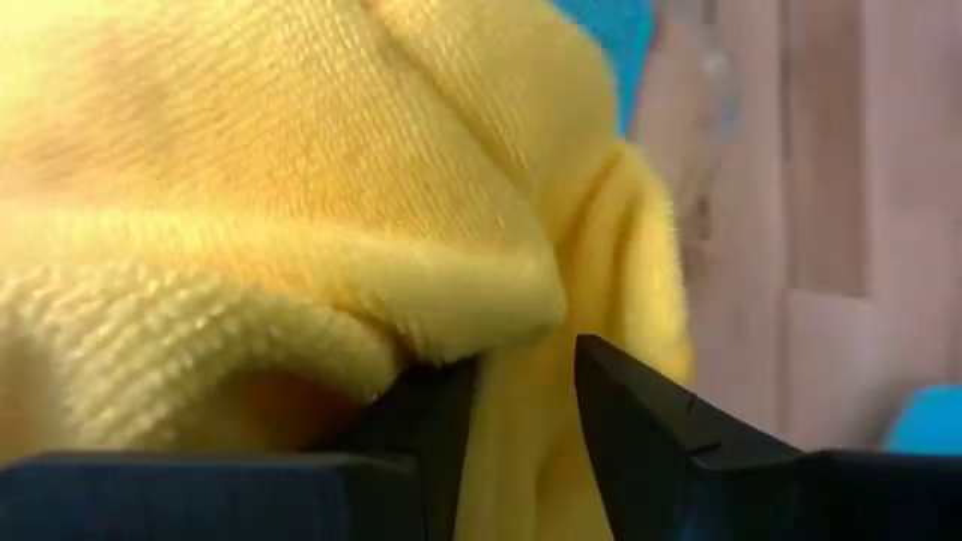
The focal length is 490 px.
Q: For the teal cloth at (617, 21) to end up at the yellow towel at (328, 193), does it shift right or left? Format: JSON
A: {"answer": "left"}
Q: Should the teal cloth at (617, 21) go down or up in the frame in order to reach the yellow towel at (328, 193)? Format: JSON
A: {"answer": "down"}
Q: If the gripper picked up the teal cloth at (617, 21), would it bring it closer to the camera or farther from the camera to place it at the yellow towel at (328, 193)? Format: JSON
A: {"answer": "closer"}
